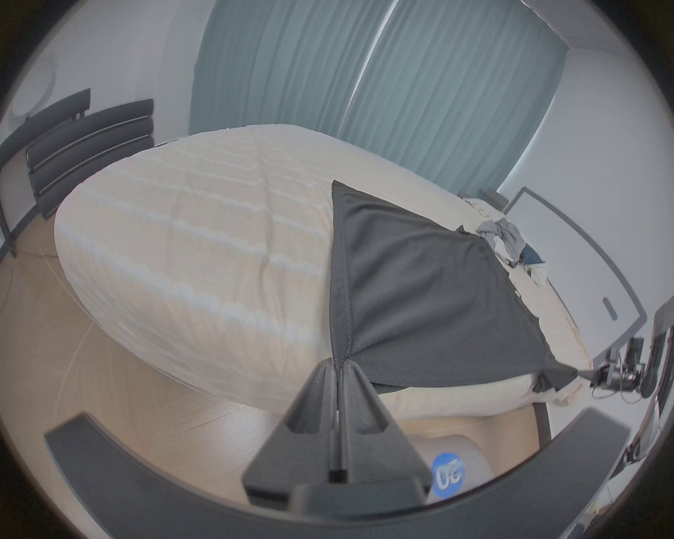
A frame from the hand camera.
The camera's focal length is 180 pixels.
As the crow flies, the surface at (245, 250) to the surface at (284, 276) is 55 mm.
From the viewpoint of this photo, the surface at (387, 285) is 207 mm away.
The camera sees the surface at (245, 250) at a depth of 189 mm.
